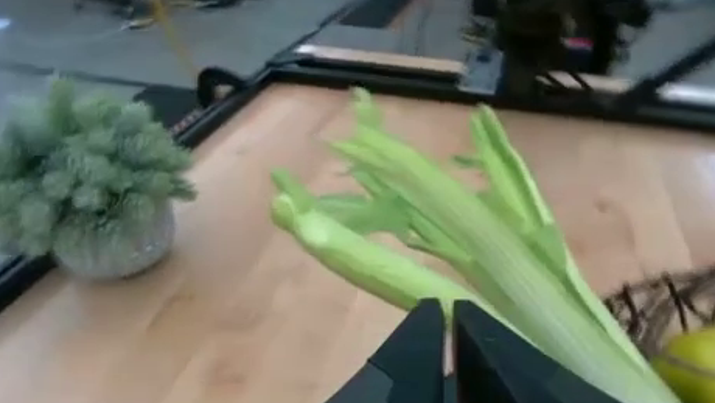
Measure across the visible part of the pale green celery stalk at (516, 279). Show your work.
True size ≈ 2.0 cm
Edge pixels: (500, 296), (539, 258)
Size in the image = √((539 - 500)² + (296 - 258)²) = 54 px
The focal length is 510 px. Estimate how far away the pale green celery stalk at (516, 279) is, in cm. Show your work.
Distance from the camera = focal length × true size / size in the image = 510 × 2.0 / 54 = 18.9 cm
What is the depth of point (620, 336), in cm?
20.6
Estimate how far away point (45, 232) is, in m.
0.329
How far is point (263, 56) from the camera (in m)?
3.374
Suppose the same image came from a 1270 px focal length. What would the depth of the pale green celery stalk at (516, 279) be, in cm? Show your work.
Distance from the camera = focal length × true size / size in the image = 1270 × 2.0 / 54 = 47.0 cm
